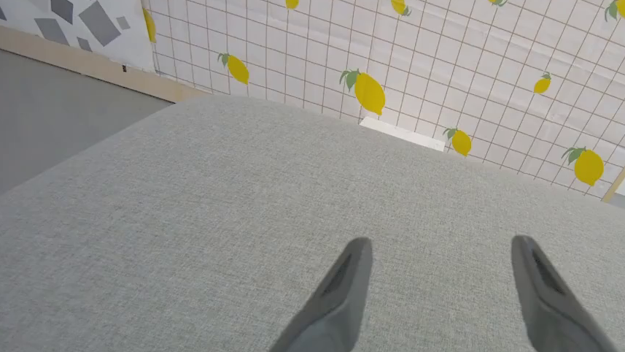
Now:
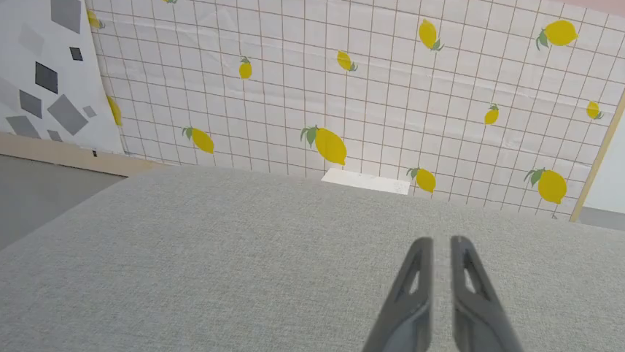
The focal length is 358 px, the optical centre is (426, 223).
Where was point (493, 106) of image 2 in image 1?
[546, 74]
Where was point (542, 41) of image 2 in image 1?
[612, 13]
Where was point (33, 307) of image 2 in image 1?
[110, 231]
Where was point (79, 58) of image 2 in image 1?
out of view
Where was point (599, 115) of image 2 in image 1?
out of view
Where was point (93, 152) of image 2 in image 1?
[123, 67]
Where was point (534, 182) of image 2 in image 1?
[571, 160]
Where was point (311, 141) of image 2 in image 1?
[350, 85]
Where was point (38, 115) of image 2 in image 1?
[68, 19]
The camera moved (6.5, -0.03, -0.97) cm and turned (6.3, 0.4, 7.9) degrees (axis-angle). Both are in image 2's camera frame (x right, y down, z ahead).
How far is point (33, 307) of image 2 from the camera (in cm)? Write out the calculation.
Match in image 1: (110, 231)
Lens distortion: too large to triangulate
Depth ≈ 22.1 cm
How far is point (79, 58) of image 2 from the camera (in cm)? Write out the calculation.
Match in image 1: out of view, so can't triangulate
Depth ≈ 81.6 cm
